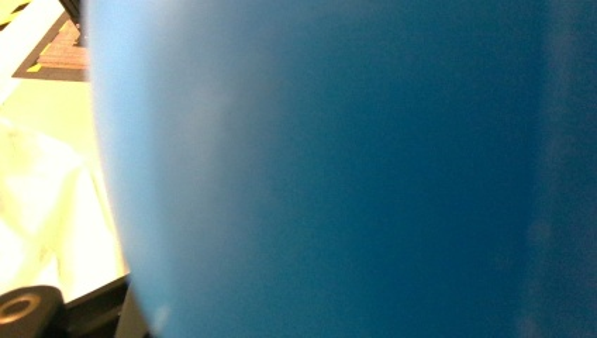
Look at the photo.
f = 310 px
- When you look at this picture and think about how far things are from the camera, which would you say is nearer, the surface at [55, 255] or the surface at [79, 51]?
= surface at [55, 255]
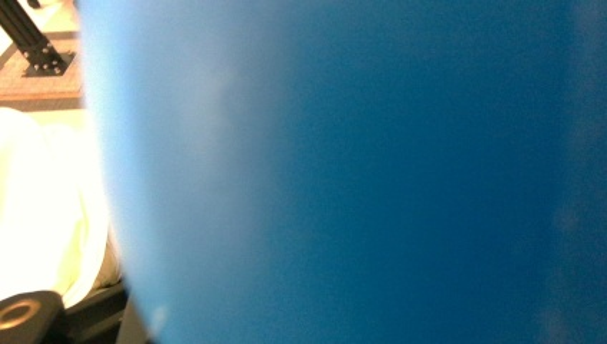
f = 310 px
- When you look at this picture and think about how far things are from the camera, which would you say is nearer, the surface at [57, 68] or the surface at [42, 175]?
= surface at [42, 175]
